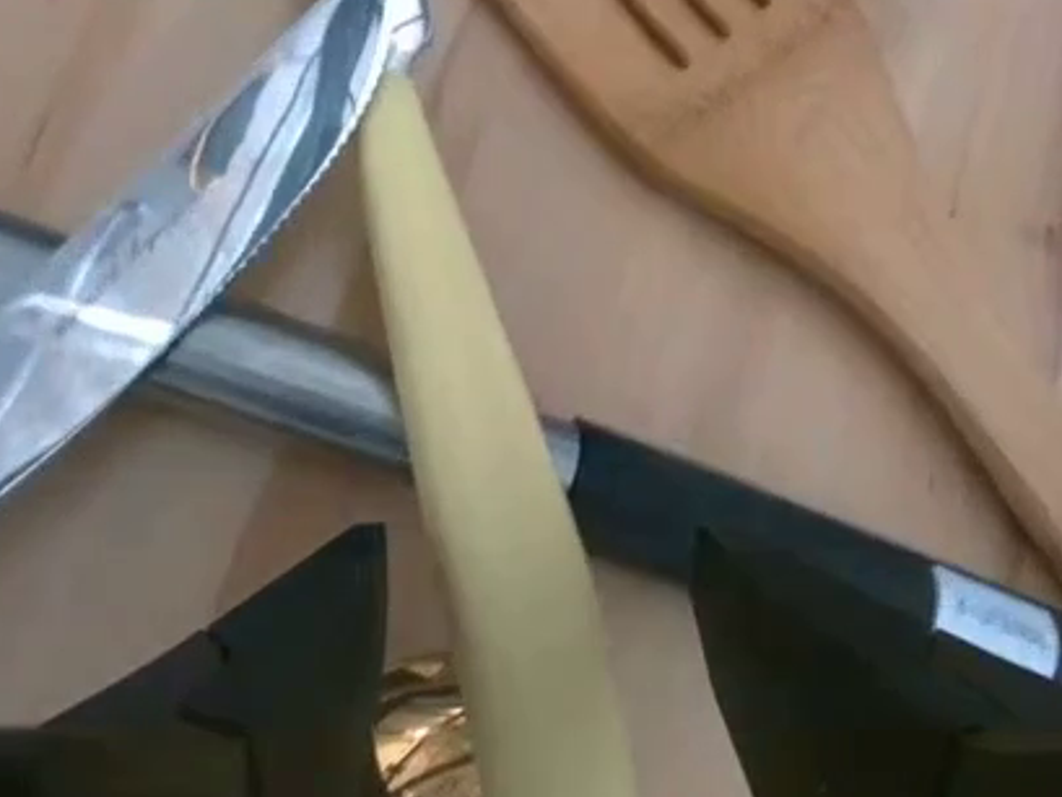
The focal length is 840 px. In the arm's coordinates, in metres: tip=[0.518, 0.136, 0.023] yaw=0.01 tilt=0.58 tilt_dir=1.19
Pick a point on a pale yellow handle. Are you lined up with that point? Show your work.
Pale yellow handle: pixel (481, 564)
Where the gripper would land: (554, 554)
Gap right in the image ~ -0.010 m
Gap up in the image ~ -0.002 m
Image right, in the arm's axes = (cos(yaw), sin(yaw)) = (cos(0.01), sin(0.01)) = (1.000, 0.010)
Image up, in the arm's axes = (-sin(yaw), cos(yaw)) = (-0.010, 1.000)
Move = gap right * image right + gap up * image up = -0.010 * (1.000, 0.010) + (-0.002) * (-0.010, 1.000) = (-0.010, -0.002) m
Goal = tip + move = (0.518, 0.136) + (-0.010, -0.002) = (0.508, 0.134) m
Distance to move = sqrt((-0.010)**2 + (-0.002)**2) = 0.010 m
Lined up (within 0.02 m)? 0.010 < 0.02, so yes
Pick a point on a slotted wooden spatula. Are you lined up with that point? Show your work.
Slotted wooden spatula: pixel (897, 250)
Where the gripper would land: (554, 554)
Gap right in the image ~ 0.075 m
Gap up in the image ~ 0.055 m
Image right, in the arm's axes = (cos(yaw), sin(yaw)) = (cos(0.01), sin(0.01)) = (1.000, 0.010)
Image up, in the arm's axes = (-sin(yaw), cos(yaw)) = (-0.010, 1.000)
Move = gap right * image right + gap up * image up = 0.075 * (1.000, 0.010) + 0.055 * (-0.010, 1.000) = (0.074, 0.056) m
Goal = tip + move = (0.518, 0.136) + (0.074, 0.056) = (0.592, 0.192) m
Distance to move = sqrt(0.074**2 + 0.056**2) = 0.093 m
Lined up (within 0.02 m)? 0.093 >= 0.02, so no
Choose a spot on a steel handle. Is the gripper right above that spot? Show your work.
Steel handle: pixel (276, 385)
Where the gripper would land: (554, 554)
Gap right in the image ~ -0.036 m
Gap up in the image ~ 0.022 m
Image right, in the arm's axes = (cos(yaw), sin(yaw)) = (cos(0.01), sin(0.01)) = (1.000, 0.010)
Image up, in the arm's axes = (-sin(yaw), cos(yaw)) = (-0.010, 1.000)
Move = gap right * image right + gap up * image up = -0.036 * (1.000, 0.010) + 0.022 * (-0.010, 1.000) = (-0.036, 0.022) m
Goal = tip + move = (0.518, 0.136) + (-0.036, 0.022) = (0.482, 0.158) m
Distance to move = sqrt((-0.036)**2 + 0.022**2) = 0.042 m
Lined up (within 0.02 m)? 0.042 >= 0.02, so no
